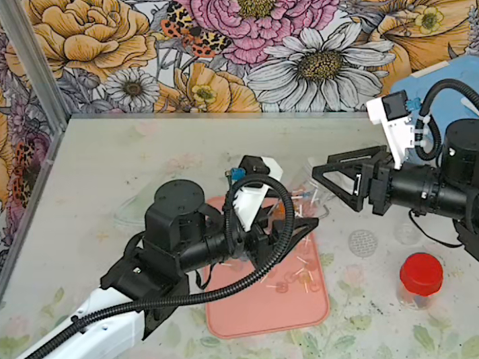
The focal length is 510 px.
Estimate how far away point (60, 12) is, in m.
1.064
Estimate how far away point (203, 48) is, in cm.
113.7
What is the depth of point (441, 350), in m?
0.879
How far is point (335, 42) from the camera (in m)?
1.130
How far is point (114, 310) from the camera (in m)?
0.516
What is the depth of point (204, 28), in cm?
110.1
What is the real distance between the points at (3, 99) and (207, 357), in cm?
65.7
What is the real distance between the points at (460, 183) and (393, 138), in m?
0.098
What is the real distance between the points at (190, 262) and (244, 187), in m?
0.117
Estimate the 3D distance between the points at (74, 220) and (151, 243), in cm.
54.4
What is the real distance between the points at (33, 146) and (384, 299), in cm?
84.1
